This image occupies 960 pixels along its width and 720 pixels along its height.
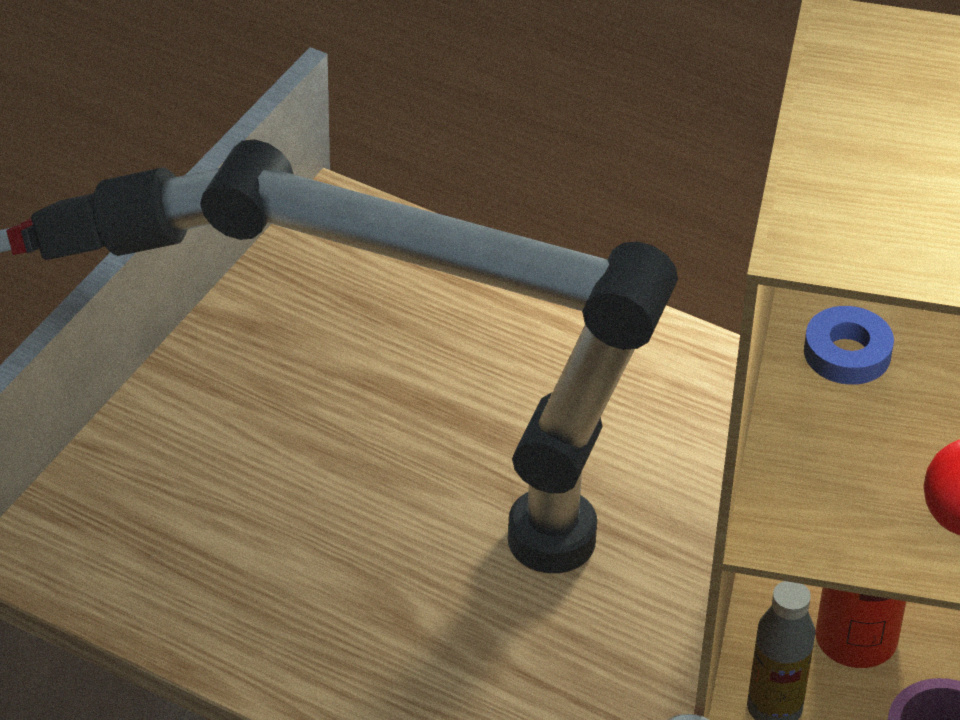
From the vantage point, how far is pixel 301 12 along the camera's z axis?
13.319ft

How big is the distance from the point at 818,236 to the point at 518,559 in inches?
25.76

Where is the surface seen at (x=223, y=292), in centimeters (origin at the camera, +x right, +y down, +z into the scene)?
(-24.5, -6.5, 274.7)

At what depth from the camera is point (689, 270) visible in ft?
12.156

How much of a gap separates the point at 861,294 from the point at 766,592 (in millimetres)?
631

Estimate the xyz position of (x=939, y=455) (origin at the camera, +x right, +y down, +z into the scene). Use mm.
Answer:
(340, 71, 2127)

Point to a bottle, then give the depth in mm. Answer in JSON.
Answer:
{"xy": [782, 655], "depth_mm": 2318}

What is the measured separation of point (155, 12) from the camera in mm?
4053

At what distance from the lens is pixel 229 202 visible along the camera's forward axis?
2.434m

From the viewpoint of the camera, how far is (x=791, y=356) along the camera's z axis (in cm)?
227.6

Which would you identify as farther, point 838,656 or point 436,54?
point 436,54

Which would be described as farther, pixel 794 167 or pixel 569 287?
pixel 569 287

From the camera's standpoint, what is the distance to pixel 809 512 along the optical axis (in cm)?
216.1

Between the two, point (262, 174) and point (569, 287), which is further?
point (262, 174)

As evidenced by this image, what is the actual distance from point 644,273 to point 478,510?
14.81 inches

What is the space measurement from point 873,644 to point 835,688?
0.166 feet

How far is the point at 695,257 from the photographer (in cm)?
372.3

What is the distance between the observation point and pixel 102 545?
2.520 metres
